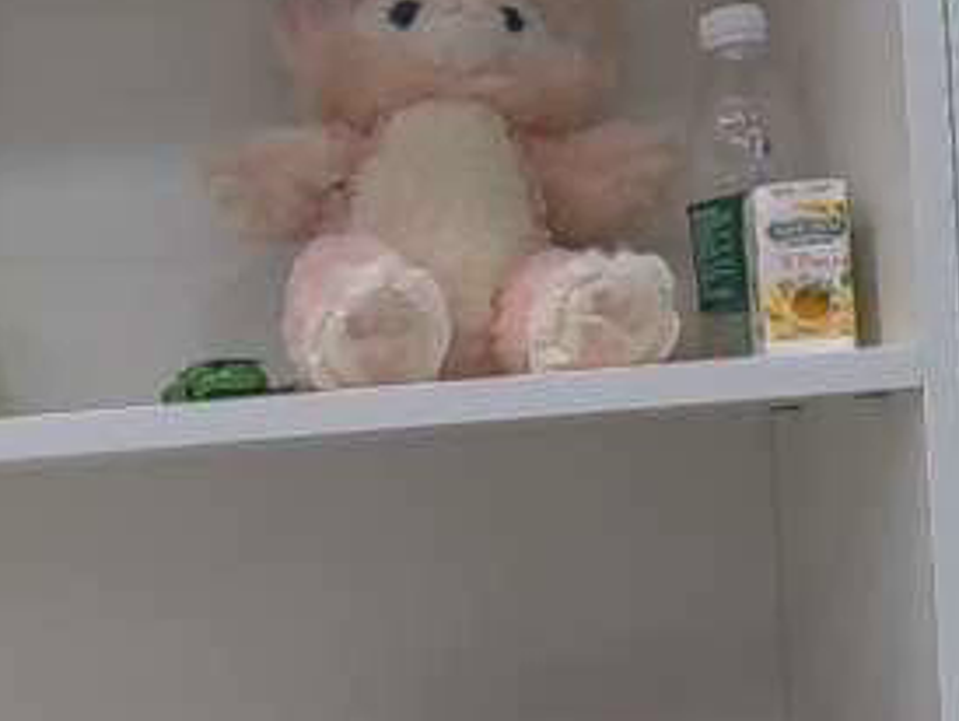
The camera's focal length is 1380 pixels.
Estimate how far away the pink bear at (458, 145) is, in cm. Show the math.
Actual span ~ 22.7 cm
Endpoints: (213, 164), (653, 131)
Span in pixels = sqrt((653 - 213)**2 + (164 - 131)**2) = 441 px
Depth = focal length * actual span / span in pixels = 1380 * 22.7 / 441 = 71.0 cm
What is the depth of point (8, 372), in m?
0.819
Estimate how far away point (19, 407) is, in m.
0.821
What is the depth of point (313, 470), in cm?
68.6
